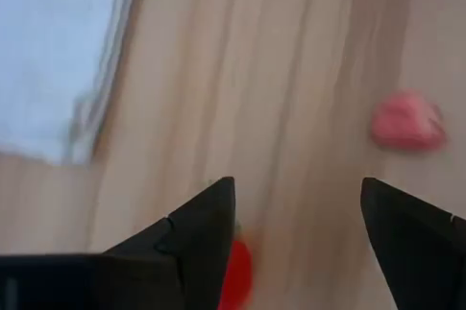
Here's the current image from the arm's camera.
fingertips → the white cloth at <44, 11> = 19.4 cm
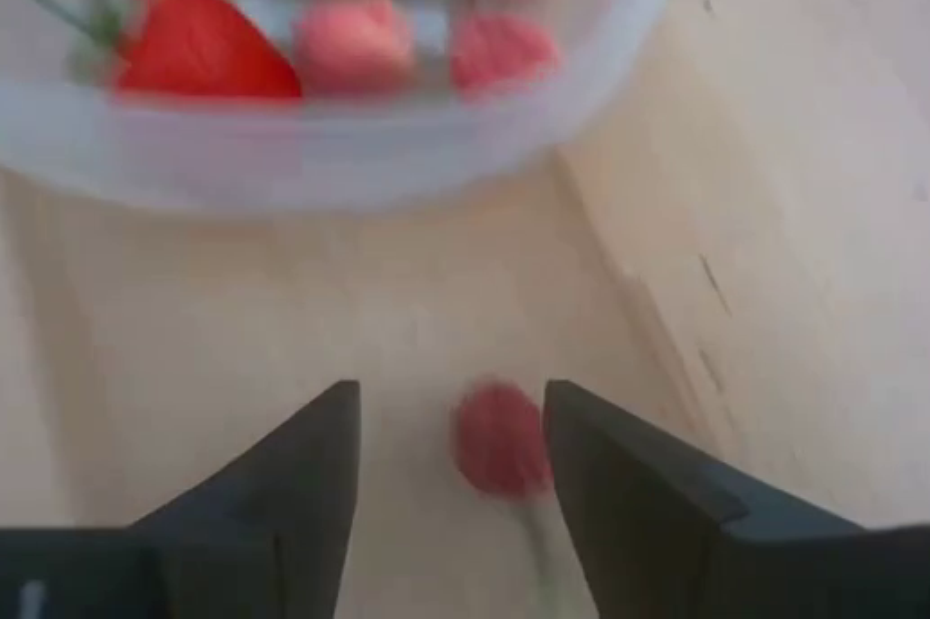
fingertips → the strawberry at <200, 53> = 8.5 cm
